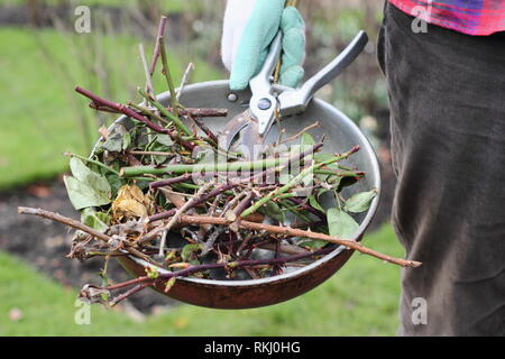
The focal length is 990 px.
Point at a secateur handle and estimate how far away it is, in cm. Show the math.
Position in the image: (320, 77)
Endpoints: (281, 113), (367, 37)
Size in pixels = sqrt((367 - 281)^2 + (113 - 37)^2) = 115 px
Physical size ≈ 12.1 cm
Distance from the camera = focal length * physical size / size in pixels = 990 * 12.1 / 115 = 104.2 cm
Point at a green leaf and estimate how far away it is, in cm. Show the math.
Position in the image: (83, 194)
Endpoints: (63, 180), (108, 203)
Size in pixels = sqrt((108 - 63)^2 + (203 - 180)^2) = 51 px
Physical size ≈ 4.8 cm
Distance from the camera = focal length * physical size / size in pixels = 990 * 4.8 / 51 = 93.2 cm
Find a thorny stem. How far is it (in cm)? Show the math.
Position in the image: (300, 233)
Endpoints: (183, 215), (419, 263)
Size in pixels = sqrt((419 - 183)^2 + (263 - 215)^2) = 241 px
Physical size ≈ 22.3 cm
Distance from the camera = focal length * physical size / size in pixels = 990 * 22.3 / 241 = 91.6 cm
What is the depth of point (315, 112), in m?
1.074
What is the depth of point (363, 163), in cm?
103.2
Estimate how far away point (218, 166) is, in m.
0.952
